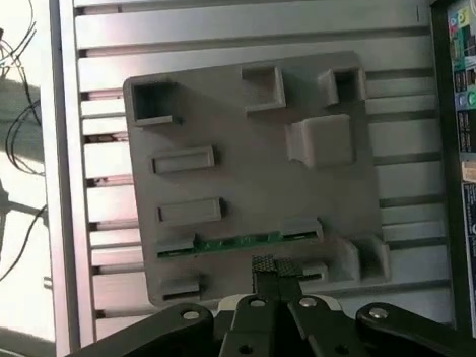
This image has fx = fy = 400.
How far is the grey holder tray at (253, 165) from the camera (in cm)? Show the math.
Actual span ≈ 21.5 cm
Edges: (136, 195), (373, 166)
Apparent span = √((373 - 136)² + (195 - 166)²) = 239 px
Distance from the camera = focal length × actual span / apparent span = 400 × 21.5 / 239 = 36.0 cm
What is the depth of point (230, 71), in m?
0.363
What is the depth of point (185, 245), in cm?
33.5
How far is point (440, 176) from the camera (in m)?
0.373
